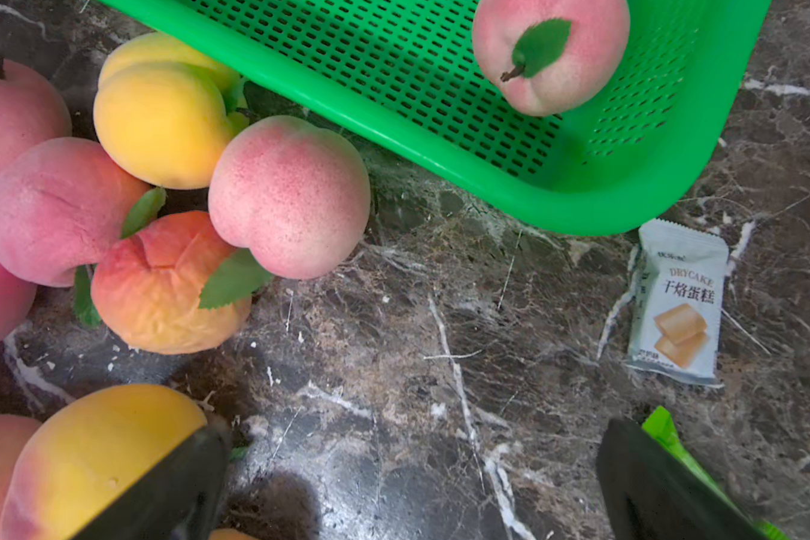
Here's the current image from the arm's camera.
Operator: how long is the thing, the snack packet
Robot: It's about 8.4 cm long.
